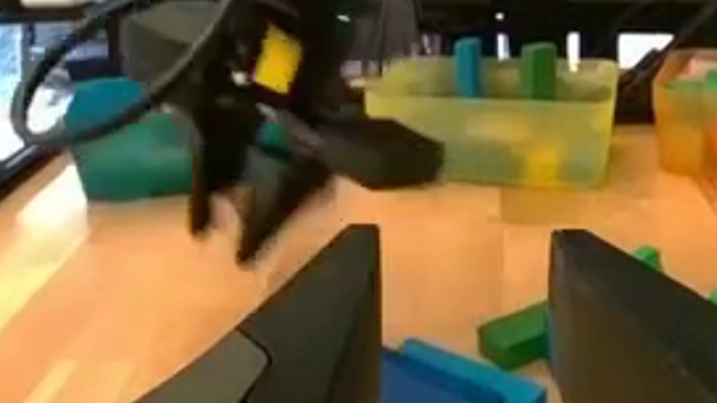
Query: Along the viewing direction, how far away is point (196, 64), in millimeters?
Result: About 343 mm
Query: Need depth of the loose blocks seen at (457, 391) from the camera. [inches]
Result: About 14.7 in
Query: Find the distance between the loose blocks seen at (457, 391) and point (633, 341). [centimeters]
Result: About 30.3 cm
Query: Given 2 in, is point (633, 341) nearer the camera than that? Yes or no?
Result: No
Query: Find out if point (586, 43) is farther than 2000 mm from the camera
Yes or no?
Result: No
